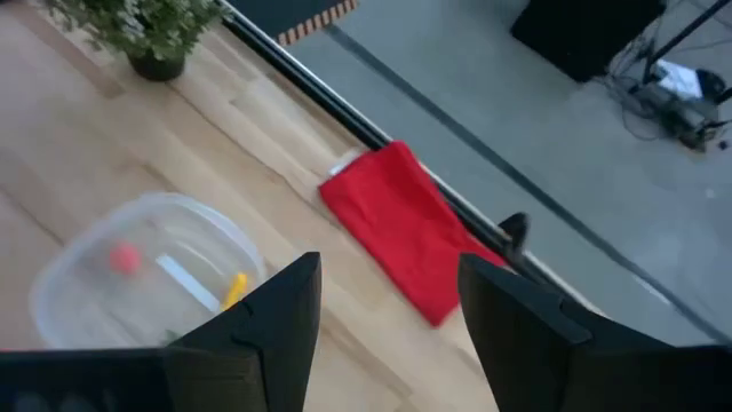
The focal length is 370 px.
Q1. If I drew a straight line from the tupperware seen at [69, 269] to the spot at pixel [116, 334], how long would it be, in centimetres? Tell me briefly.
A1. The distance from the tupperware seen at [69, 269] to the spot at pixel [116, 334] is 8.3 centimetres.

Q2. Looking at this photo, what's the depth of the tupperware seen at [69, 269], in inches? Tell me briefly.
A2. The range from the camera to the tupperware seen at [69, 269] is 14.2 inches.

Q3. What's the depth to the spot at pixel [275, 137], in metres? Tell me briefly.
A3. Measured from the camera, the spot at pixel [275, 137] is 0.500 metres away.

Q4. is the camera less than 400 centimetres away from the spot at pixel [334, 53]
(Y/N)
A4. Y

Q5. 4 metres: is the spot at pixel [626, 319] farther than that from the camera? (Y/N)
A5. N

